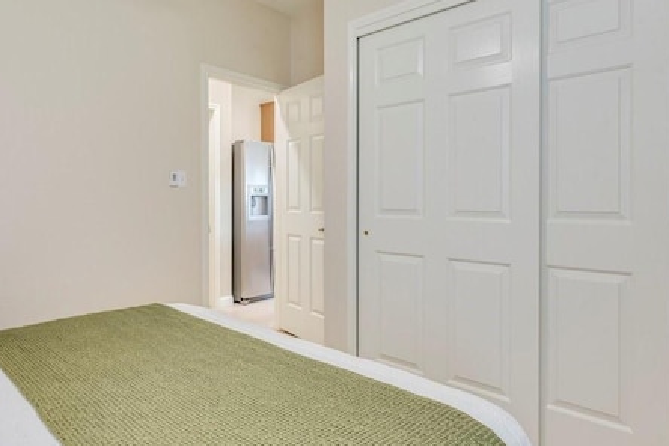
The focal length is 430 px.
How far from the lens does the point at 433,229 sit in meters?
2.16

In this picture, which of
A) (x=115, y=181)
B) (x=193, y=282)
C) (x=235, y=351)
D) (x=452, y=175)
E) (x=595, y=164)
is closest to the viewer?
(x=235, y=351)

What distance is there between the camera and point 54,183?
2201 millimetres

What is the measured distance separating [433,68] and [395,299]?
117 cm

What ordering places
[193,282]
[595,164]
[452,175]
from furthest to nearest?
[193,282], [452,175], [595,164]

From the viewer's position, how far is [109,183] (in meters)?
2.44

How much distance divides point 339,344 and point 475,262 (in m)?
0.95

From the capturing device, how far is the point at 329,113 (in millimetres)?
2531

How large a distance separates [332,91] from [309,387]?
6.17 ft

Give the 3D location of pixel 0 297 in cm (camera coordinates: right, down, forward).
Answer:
(-168, 37, 202)

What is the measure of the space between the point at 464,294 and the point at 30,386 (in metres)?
1.71

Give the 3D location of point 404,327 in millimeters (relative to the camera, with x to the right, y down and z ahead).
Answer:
(345, 532, 2299)

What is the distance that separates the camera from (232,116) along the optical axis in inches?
176

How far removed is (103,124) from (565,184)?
2.38m

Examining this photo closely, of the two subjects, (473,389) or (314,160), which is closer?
(473,389)

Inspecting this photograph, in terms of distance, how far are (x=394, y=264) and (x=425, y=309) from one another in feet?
0.89

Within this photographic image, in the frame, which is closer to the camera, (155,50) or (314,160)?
(155,50)

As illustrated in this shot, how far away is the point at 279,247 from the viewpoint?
11.5 ft

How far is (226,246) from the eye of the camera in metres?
4.45

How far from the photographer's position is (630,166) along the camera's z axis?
1.67 metres

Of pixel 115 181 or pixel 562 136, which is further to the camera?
pixel 115 181

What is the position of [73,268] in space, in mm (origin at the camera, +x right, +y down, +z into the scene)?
(-1472, 258, 2296)

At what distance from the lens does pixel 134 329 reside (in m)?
1.43
